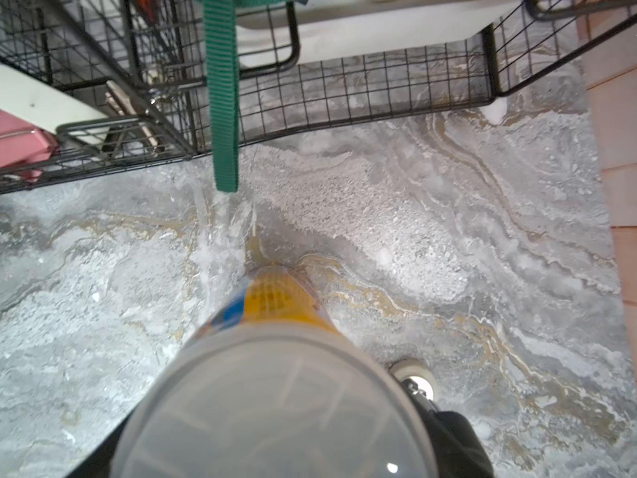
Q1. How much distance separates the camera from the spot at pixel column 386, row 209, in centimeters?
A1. About 20.6 cm

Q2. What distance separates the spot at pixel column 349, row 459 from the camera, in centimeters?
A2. About 5.3 cm

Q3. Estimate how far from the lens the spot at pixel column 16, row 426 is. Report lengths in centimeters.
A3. About 17.1 cm

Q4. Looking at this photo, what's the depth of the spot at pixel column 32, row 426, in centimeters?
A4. About 17.3 cm

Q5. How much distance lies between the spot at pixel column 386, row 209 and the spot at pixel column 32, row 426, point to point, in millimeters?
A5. About 304 mm

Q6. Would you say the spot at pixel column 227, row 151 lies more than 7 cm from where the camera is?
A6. Yes

